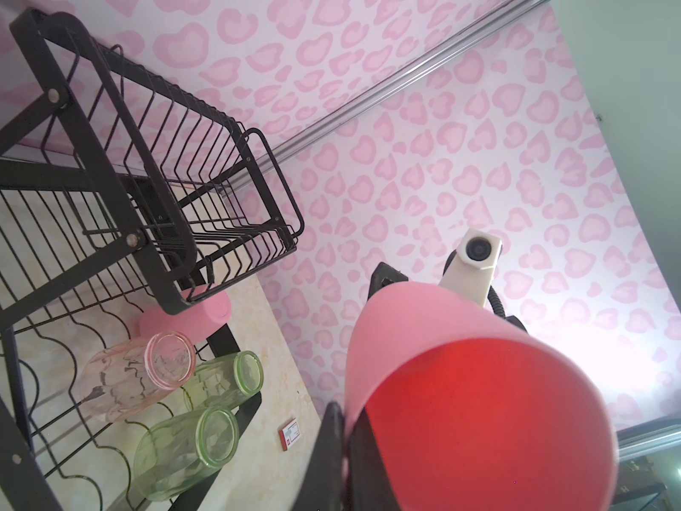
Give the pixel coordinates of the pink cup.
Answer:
[455, 375]

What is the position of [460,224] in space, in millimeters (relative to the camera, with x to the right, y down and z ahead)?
(320, -78, 760)

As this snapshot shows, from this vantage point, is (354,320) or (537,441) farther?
(354,320)

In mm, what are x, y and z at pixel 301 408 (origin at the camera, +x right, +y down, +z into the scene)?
(-102, 369, 738)

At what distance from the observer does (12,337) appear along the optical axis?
22.4cm

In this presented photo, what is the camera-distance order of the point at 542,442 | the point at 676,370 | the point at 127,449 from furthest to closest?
1. the point at 676,370
2. the point at 127,449
3. the point at 542,442

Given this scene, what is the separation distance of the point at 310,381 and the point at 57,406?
648 mm

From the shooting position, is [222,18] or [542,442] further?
[222,18]

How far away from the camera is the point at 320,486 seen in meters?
0.062

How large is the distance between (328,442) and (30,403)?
1.253ft

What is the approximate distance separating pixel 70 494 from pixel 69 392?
9.1 centimetres

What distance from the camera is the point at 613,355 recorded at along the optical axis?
28.66 inches

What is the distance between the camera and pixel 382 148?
30.31 inches

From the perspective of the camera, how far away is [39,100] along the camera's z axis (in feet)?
0.599

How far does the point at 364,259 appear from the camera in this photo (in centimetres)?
81.4

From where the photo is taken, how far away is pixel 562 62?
2.229ft

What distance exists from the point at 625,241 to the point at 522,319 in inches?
11.64

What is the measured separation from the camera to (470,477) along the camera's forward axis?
0.113 meters
